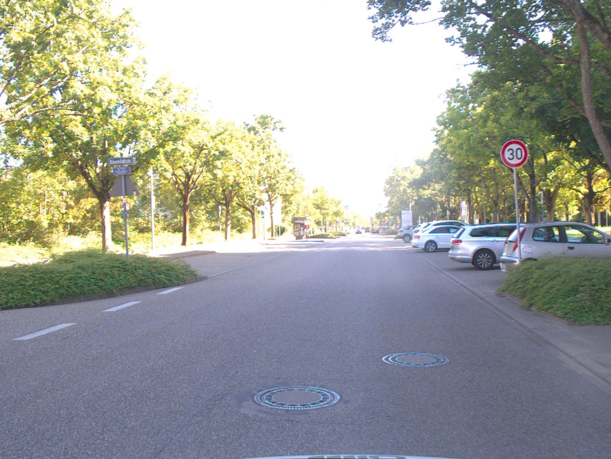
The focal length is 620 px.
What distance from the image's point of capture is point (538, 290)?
10969 mm

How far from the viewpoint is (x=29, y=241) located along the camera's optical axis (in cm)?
2965

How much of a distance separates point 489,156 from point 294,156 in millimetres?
41761

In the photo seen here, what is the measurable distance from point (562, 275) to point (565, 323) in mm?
1389

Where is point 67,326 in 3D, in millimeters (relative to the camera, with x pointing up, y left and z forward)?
(-1498, 3858, 10135)

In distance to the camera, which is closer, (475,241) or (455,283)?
(455,283)

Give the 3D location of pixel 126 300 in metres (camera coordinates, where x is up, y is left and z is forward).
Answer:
(-1.52, 4.01, 14.02)

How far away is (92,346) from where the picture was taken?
27.7 feet

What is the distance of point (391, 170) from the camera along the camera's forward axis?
76.5 metres

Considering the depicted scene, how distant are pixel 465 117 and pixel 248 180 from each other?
635 inches

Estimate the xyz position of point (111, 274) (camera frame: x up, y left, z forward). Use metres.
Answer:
(-1.07, 4.84, 15.58)

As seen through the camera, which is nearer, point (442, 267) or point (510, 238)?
point (510, 238)

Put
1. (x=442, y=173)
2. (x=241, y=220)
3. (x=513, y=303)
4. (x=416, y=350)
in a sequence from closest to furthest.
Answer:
1. (x=416, y=350)
2. (x=513, y=303)
3. (x=442, y=173)
4. (x=241, y=220)

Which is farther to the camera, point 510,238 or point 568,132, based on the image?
point 568,132

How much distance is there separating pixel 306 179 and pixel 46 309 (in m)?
63.2

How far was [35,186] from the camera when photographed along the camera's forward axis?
32.2 m

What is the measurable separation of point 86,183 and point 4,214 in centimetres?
567

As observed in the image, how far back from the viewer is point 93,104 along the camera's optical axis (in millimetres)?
17232

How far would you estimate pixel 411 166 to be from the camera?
247 ft

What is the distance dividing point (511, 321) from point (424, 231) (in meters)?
24.5

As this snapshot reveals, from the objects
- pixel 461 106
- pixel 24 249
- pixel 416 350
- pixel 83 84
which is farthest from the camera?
pixel 461 106

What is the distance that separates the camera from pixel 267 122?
161 ft

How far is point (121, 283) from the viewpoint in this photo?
15.5 meters
